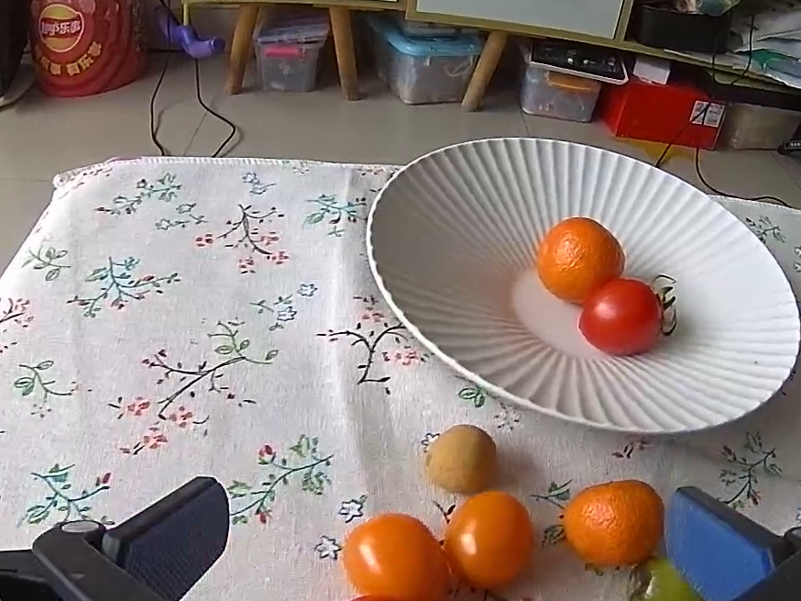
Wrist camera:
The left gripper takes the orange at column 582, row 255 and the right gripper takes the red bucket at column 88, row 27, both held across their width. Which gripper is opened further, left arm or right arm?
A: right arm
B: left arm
A: right arm
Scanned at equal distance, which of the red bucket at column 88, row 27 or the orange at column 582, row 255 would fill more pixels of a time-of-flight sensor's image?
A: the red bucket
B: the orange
A: the red bucket
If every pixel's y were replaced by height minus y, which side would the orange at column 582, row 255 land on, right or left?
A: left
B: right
B: right
